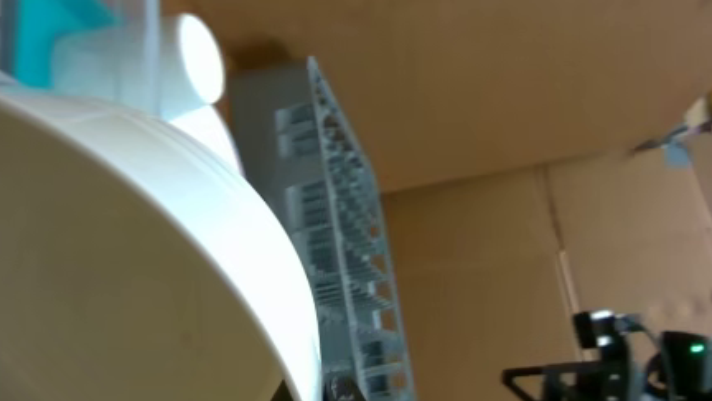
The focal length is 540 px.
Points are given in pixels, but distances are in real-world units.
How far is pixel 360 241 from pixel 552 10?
0.441 metres

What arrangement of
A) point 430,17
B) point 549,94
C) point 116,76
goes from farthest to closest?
point 549,94
point 430,17
point 116,76

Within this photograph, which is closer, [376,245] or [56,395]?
[56,395]

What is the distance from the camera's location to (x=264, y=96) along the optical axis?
24.70 inches

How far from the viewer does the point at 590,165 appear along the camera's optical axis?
1217 mm

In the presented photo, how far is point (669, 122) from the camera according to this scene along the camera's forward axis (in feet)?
3.603

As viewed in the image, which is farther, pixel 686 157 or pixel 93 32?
pixel 686 157

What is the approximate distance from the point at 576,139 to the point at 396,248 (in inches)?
17.48

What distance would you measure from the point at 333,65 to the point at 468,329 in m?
0.693

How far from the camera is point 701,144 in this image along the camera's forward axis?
1.183 metres

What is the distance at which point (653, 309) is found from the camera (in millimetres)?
1113

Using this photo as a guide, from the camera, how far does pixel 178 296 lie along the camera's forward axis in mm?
120

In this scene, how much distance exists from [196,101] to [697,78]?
0.919m

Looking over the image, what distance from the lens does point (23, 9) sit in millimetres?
289

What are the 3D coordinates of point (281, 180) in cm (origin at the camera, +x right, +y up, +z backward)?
(-8.5, 2.2, -59.5)

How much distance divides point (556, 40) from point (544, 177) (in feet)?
1.709

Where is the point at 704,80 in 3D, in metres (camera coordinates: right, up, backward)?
(0.590, 0.204, -0.946)

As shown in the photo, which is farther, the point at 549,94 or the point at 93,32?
the point at 549,94

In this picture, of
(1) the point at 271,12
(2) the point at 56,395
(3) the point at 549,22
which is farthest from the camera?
(3) the point at 549,22

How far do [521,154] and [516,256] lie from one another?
0.227 metres

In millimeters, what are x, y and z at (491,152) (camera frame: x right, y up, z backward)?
(274, 97, -1112)

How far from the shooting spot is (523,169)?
1.242 meters

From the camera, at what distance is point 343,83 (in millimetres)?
776
